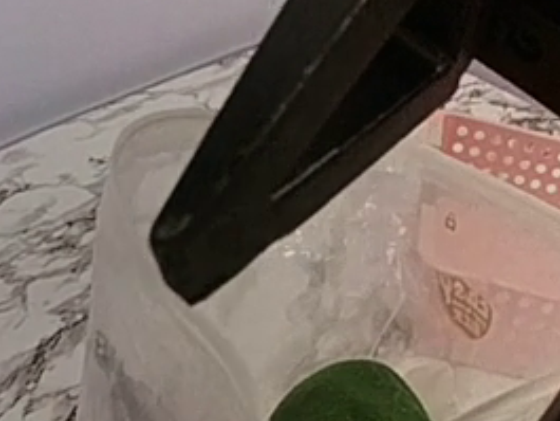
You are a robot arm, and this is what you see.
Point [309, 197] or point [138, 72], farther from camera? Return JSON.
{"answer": "point [138, 72]"}

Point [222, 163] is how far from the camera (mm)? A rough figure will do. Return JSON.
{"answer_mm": 74}

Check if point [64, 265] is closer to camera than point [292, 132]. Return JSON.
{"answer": false}

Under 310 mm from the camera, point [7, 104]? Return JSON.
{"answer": false}

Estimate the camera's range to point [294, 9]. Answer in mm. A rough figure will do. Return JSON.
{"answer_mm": 75}

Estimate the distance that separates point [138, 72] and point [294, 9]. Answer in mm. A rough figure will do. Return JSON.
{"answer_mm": 698}

